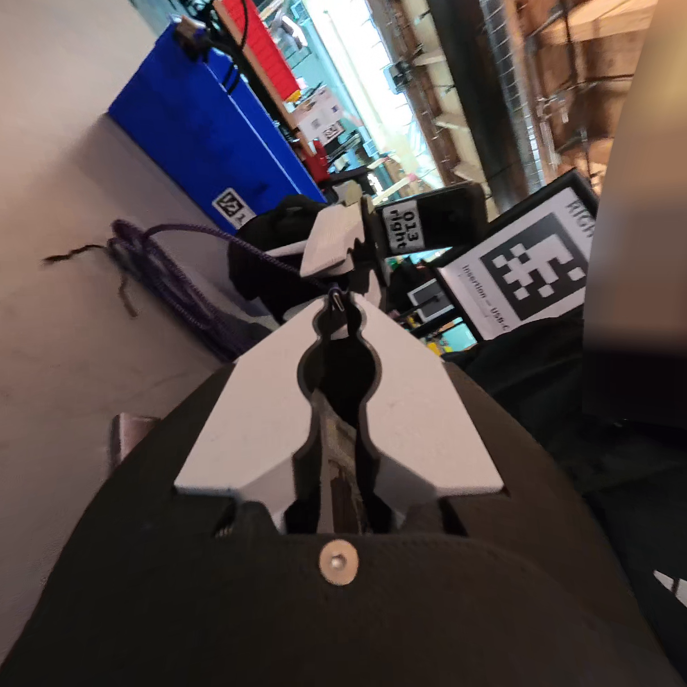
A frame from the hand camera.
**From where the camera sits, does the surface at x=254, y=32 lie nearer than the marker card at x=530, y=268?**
no

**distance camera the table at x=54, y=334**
161 millimeters

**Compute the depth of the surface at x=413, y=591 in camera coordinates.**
47 millimeters

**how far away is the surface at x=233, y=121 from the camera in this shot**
308 millimeters

